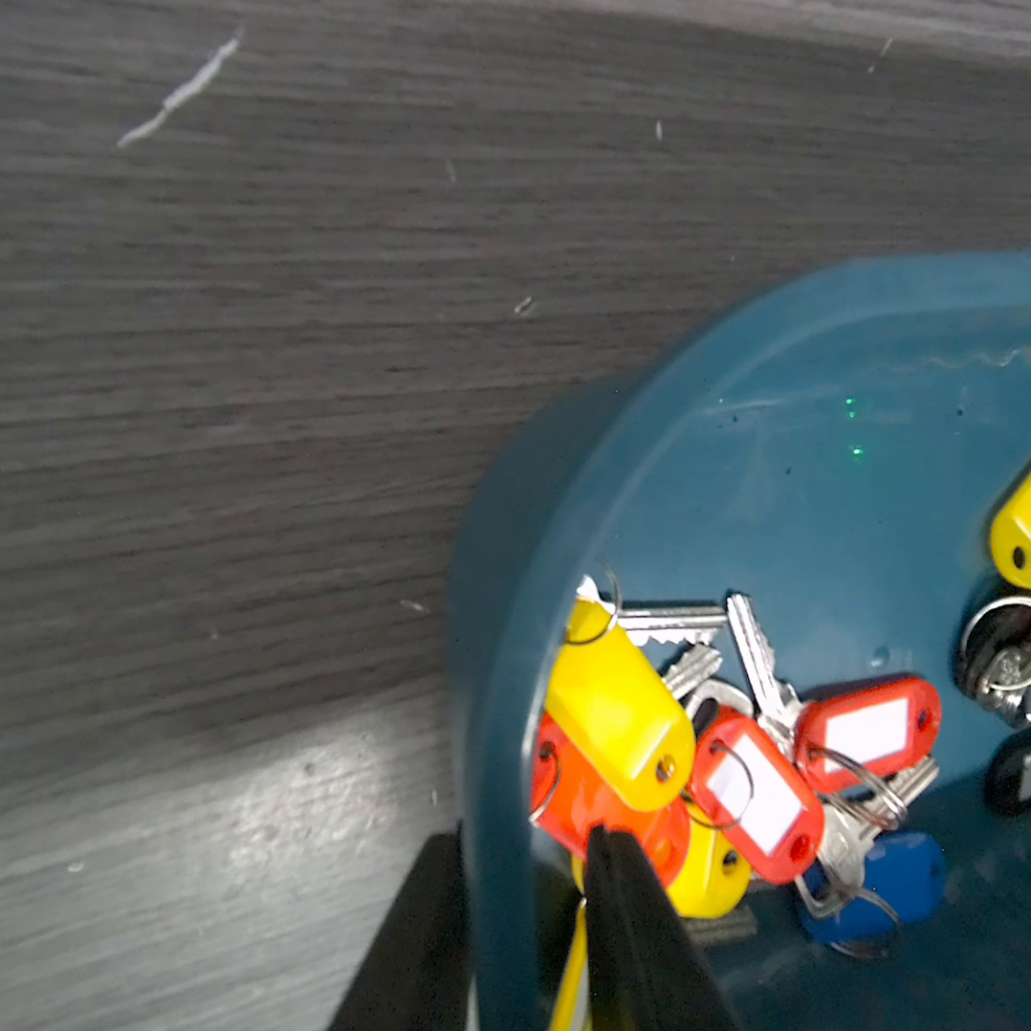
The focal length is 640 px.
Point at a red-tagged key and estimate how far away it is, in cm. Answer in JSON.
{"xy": [754, 796], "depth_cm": 13.1}
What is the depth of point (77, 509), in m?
0.099
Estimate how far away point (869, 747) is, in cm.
14.7
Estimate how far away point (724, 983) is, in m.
0.139
